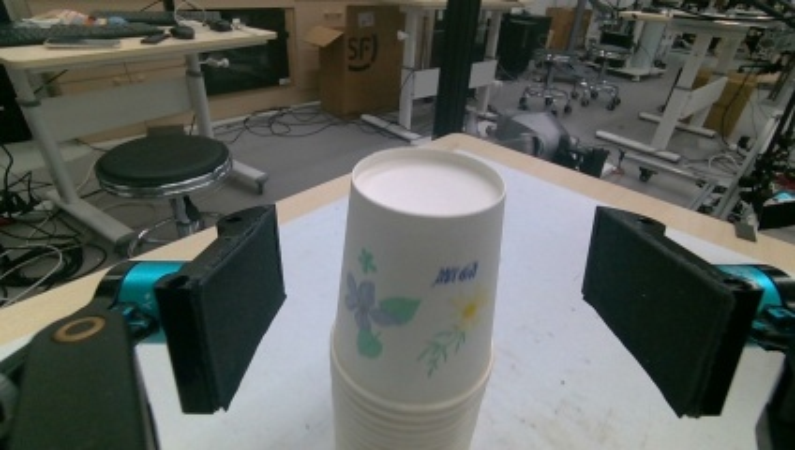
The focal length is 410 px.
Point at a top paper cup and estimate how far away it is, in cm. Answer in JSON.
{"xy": [413, 340], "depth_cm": 14.0}
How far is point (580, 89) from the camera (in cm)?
351.4
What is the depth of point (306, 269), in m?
0.38
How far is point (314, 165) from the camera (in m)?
2.04
